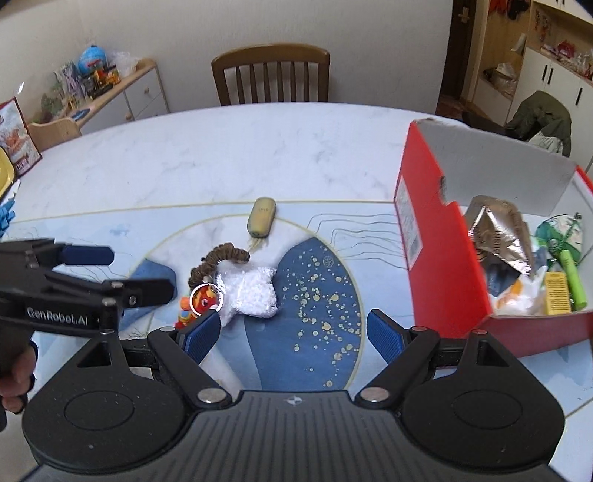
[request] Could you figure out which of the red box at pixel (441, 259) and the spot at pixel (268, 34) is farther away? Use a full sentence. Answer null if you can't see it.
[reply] Of the red box at pixel (441, 259) and the spot at pixel (268, 34), the one farther from the camera is the spot at pixel (268, 34).
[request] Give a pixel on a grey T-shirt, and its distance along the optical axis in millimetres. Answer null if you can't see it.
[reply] null
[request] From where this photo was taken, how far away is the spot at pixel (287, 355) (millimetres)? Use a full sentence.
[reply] Along the camera's viewing axis, the spot at pixel (287, 355) is 214 mm out.
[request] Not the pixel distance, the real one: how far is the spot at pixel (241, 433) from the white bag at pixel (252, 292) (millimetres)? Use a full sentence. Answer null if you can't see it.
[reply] distance from the spot at pixel (241, 433) to the white bag at pixel (252, 292) is roughly 187 mm
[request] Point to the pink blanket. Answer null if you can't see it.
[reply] null
